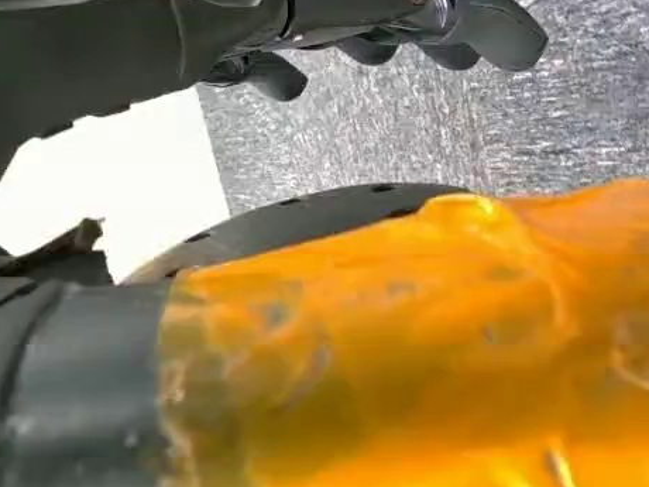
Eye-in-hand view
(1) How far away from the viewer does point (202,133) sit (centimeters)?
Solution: Approx. 154.2 centimeters
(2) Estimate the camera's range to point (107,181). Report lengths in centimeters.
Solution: Approx. 137.2 centimeters
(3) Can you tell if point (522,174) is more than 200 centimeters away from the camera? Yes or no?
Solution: No
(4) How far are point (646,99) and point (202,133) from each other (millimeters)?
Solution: Approx. 1139 millimeters
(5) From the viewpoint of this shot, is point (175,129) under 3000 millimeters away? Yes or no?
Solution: Yes
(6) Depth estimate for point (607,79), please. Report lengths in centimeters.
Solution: Approx. 64.5 centimeters
